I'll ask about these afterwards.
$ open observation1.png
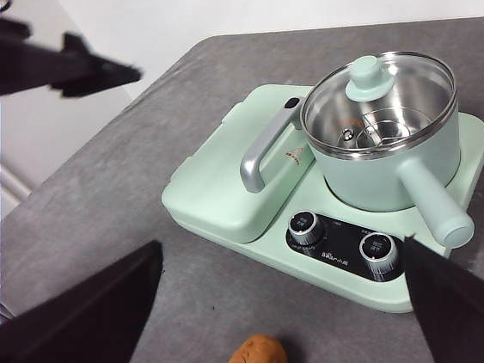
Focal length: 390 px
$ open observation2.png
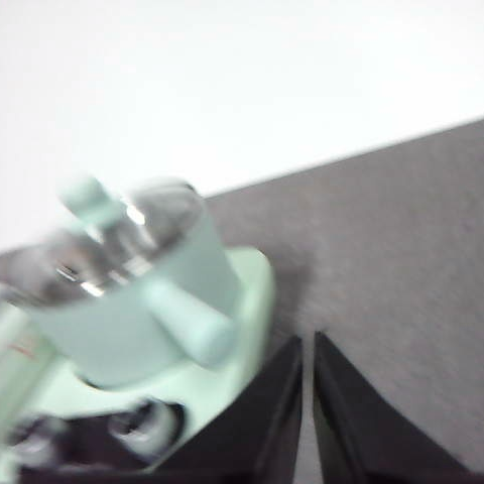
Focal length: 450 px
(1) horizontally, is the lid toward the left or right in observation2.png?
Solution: left
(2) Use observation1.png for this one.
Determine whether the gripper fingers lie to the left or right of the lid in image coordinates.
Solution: left
